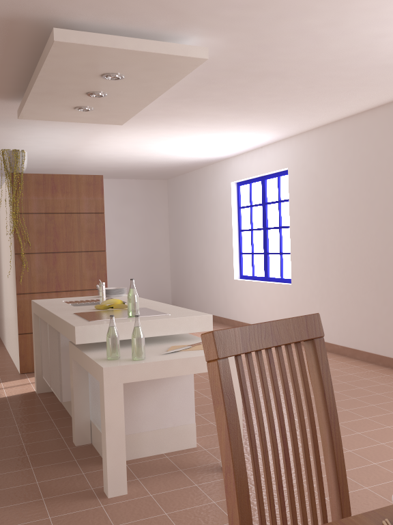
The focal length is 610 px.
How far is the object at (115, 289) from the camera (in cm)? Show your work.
Endpoints: (105, 289), (125, 289)
Real size ≈ 18.1 cm
Size in pixels = 125 − 105 = 20 px
Distance = focal length × real size / size in pixels = 610 × 18.1 / 20 = 552.0 cm
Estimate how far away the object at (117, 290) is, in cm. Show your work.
Endpoints: (105, 290), (126, 290)
Real size ≈ 18.5 cm
Size in pixels = 126 − 105 = 21 px
Distance = focal length × real size / size in pixels = 610 × 18.5 / 21 = 537.4 cm
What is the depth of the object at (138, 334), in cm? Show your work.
Endpoints: (137, 314), (139, 360)
Real size ≈ 23.9 cm
Size in pixels = √((139 − 137)² + (360 − 314)²) = 46 px
Distance = focal length × real size / size in pixels = 610 × 23.9 / 46 = 316.9 cm
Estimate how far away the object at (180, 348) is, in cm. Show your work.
Endpoints: (162, 353), (202, 348)
Real size ≈ 22.2 cm
Size in pixels = √((202 − 162)² + (353 − 348)²) = 40 px
Distance = focal length × real size / size in pixels = 610 × 22.2 / 40 = 338.6 cm
